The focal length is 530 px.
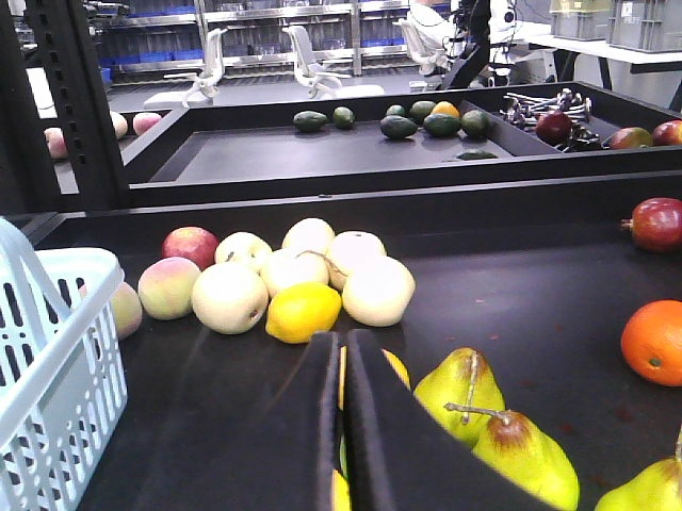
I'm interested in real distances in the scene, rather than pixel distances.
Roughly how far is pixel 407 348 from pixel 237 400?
187 mm

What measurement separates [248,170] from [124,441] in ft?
2.637

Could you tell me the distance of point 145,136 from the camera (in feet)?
4.136

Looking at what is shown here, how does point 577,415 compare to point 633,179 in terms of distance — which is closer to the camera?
point 577,415

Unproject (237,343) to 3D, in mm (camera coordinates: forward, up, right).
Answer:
(610, -120, -116)

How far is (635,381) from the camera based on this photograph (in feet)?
1.664

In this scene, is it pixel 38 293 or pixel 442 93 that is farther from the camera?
pixel 442 93

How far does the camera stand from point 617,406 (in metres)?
0.480

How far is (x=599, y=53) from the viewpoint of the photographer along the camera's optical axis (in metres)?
2.189

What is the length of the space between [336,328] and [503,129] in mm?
854

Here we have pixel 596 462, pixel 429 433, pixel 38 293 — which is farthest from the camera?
pixel 596 462

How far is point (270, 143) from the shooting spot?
4.690 feet

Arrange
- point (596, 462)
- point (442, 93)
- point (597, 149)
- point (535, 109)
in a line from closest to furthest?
point (596, 462) < point (597, 149) < point (535, 109) < point (442, 93)

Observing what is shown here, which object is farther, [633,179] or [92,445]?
[633,179]

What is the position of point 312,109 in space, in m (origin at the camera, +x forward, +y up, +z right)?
(1.584, 0.393, -0.074)

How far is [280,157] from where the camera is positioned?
129.3cm

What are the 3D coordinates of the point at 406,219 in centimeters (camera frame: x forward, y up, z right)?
(83.5, 3.2, 10.9)

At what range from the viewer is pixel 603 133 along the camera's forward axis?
1305 mm

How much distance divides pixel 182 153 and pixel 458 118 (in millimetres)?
722

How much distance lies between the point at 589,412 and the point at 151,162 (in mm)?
1028

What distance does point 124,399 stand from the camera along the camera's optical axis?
19.92 inches

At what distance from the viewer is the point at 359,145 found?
4.452 feet

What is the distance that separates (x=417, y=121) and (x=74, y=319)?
4.164ft
